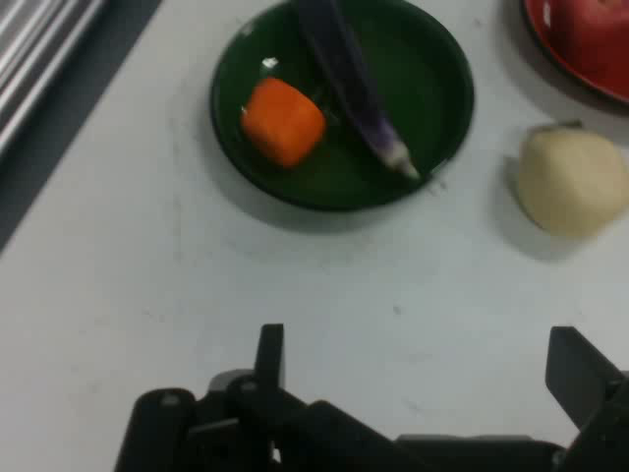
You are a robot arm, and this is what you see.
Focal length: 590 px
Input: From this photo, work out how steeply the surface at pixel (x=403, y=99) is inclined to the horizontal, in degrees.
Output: 3 degrees
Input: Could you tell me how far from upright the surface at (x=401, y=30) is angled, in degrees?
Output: 42 degrees
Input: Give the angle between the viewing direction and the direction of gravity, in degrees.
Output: 24 degrees
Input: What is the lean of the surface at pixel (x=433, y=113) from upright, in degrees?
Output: 67 degrees
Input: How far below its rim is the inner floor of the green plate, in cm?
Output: 2.9 centimeters
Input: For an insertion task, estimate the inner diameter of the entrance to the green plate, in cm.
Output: 21.0 centimeters
